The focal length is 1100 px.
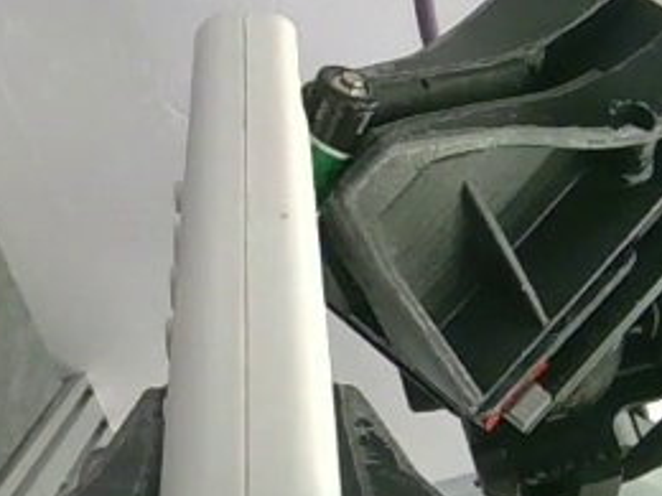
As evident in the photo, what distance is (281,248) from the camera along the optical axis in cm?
12.6

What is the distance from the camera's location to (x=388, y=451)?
11.5 cm

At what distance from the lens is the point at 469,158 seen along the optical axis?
0.187 m

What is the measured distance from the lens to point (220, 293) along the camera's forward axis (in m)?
0.120

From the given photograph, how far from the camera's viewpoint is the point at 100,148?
81.9 cm

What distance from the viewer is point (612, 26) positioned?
0.249 metres

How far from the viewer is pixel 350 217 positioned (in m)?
0.168

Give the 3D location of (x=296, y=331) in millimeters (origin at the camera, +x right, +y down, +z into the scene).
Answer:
(-4, 9, 116)

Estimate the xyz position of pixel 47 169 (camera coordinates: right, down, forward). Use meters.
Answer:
(-0.216, -0.060, 0.823)

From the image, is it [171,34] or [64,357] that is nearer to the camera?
[171,34]

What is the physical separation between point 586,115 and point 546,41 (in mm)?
27

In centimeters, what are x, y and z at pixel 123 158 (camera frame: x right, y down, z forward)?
(-15.7, -6.7, 82.2)

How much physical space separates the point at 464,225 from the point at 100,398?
711 mm

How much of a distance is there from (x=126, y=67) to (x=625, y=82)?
24.62 inches

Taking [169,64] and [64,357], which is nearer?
[169,64]

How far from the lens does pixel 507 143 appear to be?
0.630ft

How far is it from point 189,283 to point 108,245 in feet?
2.403

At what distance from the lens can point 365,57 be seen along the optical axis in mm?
799

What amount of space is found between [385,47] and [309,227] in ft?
2.228
